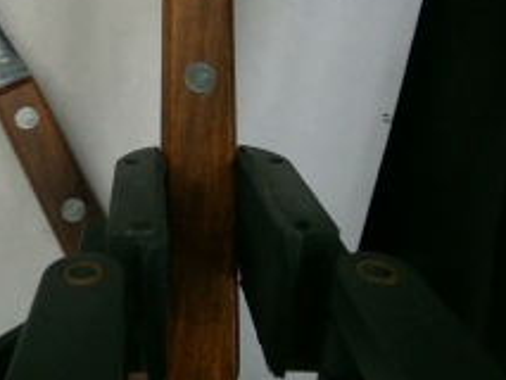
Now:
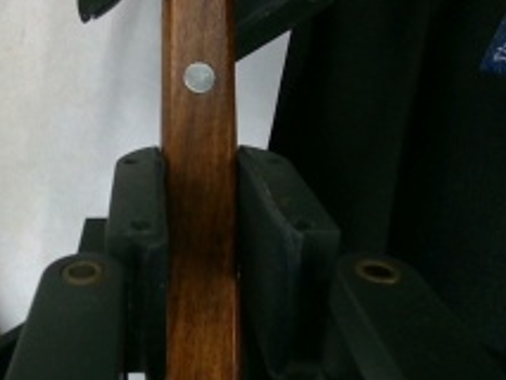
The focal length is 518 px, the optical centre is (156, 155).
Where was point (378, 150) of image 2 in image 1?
[492, 140]
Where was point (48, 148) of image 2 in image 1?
hidden
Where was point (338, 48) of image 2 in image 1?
[453, 35]
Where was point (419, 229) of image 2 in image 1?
out of view
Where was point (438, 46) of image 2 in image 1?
out of view
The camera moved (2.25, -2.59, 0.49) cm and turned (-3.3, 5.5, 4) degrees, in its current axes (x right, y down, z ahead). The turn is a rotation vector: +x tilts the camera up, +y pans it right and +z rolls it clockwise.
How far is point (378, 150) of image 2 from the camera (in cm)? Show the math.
In image 1: (492, 140)
Lens distortion: small
Corrected for the turn = (492, 140) rotated by (3.3, -5.5, -4) degrees = (424, 91)
Disparity in y = 91 - 150 = -59 px
Pixels from centre = 91 - 155 = -64 px
Depth = (focal length * move down - pixels from centre * move ahead) / disparity = (518 * (-2.59) - (-64) * 0.49) / (-59) = (-1341.62 - (-31.36)) / (-59) = -1310.26 / (-59) = 22.2 cm
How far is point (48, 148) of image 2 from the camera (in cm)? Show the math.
In image 1: hidden, so can't triangulate
Estimated depth ~ 14.3 cm
